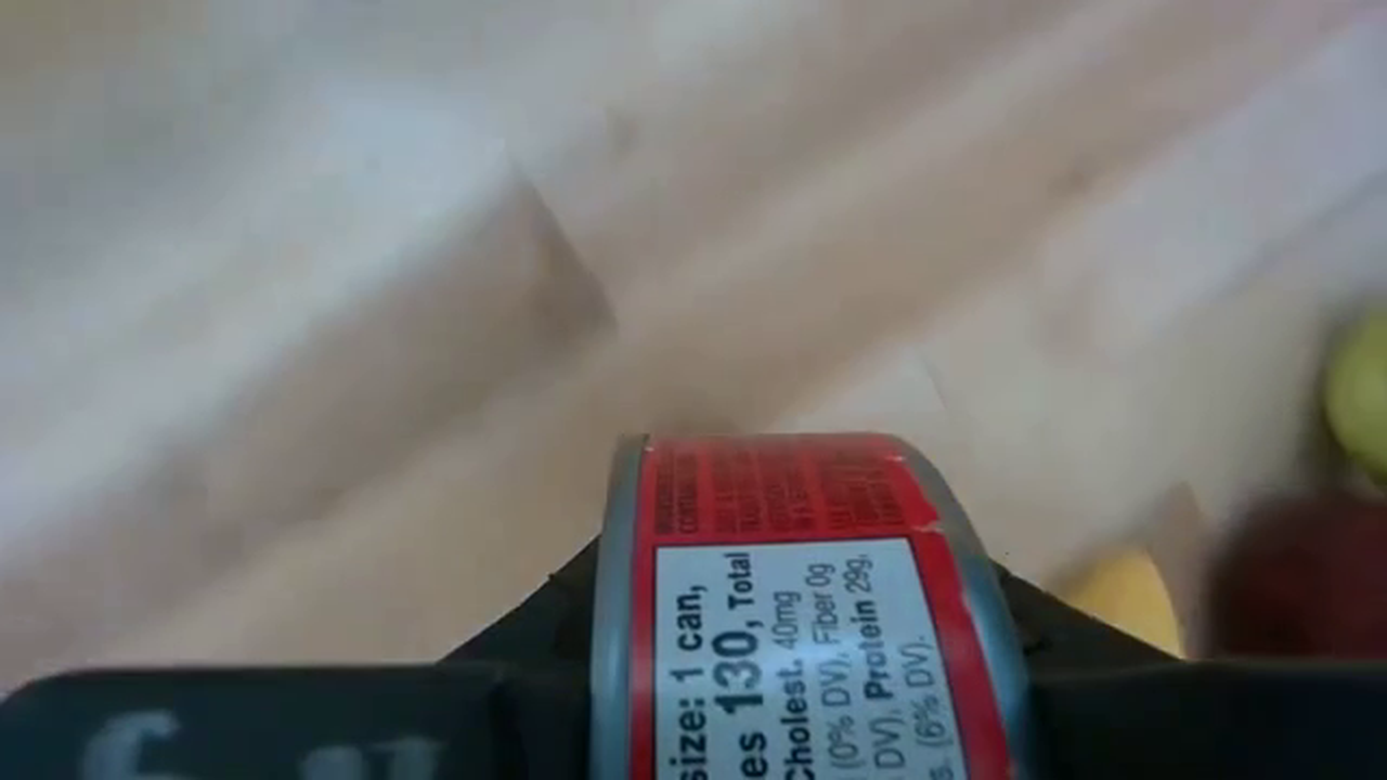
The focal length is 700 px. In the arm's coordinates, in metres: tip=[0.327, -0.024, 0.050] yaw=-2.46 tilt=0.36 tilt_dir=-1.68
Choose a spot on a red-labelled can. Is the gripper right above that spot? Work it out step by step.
Red-labelled can: pixel (796, 596)
Where the gripper would land: (675, 452)
Error right in the image ≈ -0.013 m (measured parallel to the ground, though from here the point appears right of the landing spot)
Error up in the image ≈ 0.005 m (measured parallel to the ground, though from here the point appears below the landing spot)
Image right, in the arm's axes = (cos(yaw), sin(yaw)) = (cos(-2.46), sin(-2.46)) = (-0.777, -0.630)
Image up, in the arm's axes = (-sin(yaw), cos(yaw)) = (0.630, -0.777)
Move = error right · image right + error up · image up = -0.013 · (-0.777, -0.630) + 0.005 · (0.630, -0.777) = (0.013, 0.004) m
Target = tip + move = (0.327, -0.024) + (0.013, 0.004) = (0.340, -0.020) m
Distance to move = √(0.013² + 0.004²) = 0.014 m
Lined up (within 0.02 m)? 0.014 < 0.02, so yes
